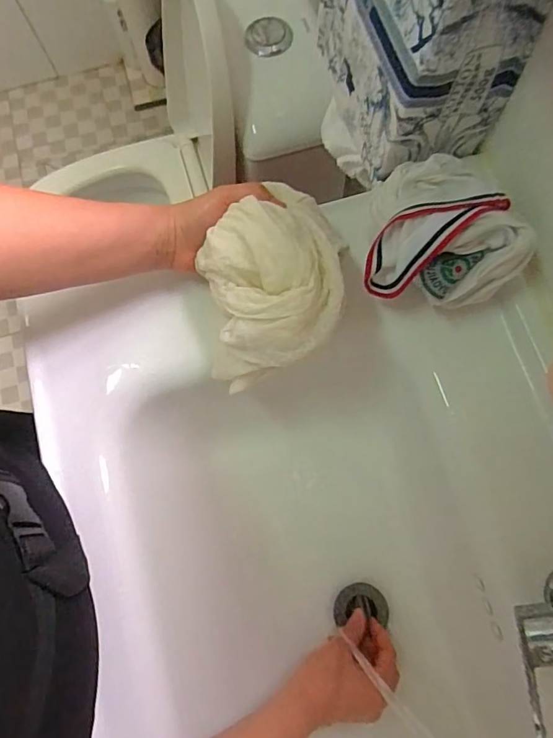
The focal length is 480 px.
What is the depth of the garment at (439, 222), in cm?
41.5
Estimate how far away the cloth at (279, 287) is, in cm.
40.7
